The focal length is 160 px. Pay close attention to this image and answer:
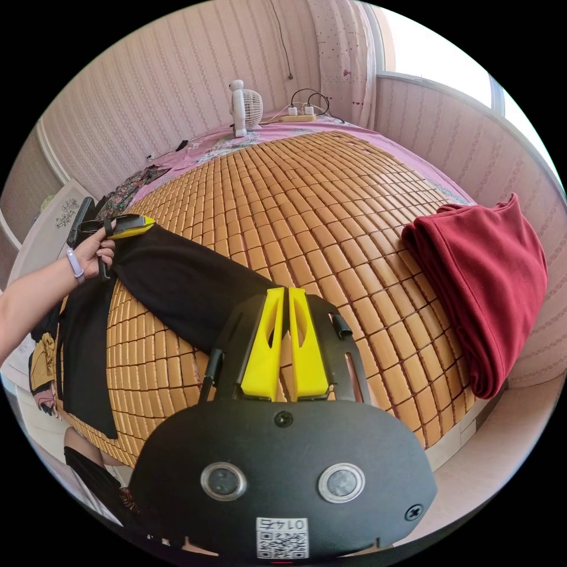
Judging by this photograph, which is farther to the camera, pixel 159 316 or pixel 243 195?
pixel 243 195

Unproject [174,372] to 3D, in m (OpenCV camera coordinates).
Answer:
(-0.134, 0.102, 0.159)

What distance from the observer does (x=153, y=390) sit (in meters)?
0.150

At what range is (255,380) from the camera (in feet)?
0.199

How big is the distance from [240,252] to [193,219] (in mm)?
159

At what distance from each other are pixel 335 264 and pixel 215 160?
54.6 cm

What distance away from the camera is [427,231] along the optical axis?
0.140 metres

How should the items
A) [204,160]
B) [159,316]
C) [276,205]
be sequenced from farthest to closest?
[204,160] → [276,205] → [159,316]

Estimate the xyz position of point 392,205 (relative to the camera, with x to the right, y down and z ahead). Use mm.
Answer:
(186, -143, 227)

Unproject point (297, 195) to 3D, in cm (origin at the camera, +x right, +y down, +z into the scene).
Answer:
(2.4, -16.3, 26.1)

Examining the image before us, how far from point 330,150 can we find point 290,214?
30.2cm

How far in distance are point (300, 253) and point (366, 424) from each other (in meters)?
0.186

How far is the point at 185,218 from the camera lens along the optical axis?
291mm

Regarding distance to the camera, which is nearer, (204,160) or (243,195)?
(243,195)

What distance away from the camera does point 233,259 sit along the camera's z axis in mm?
215

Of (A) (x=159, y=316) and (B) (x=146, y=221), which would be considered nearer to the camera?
(A) (x=159, y=316)

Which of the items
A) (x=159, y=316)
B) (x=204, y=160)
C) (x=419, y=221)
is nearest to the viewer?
(x=419, y=221)

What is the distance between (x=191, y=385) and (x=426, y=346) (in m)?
0.263

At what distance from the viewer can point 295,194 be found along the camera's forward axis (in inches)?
10.38

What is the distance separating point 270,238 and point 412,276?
193 millimetres

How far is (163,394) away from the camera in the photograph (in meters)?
0.148

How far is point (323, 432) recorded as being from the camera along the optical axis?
3.9cm

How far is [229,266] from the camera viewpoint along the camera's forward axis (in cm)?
20.3
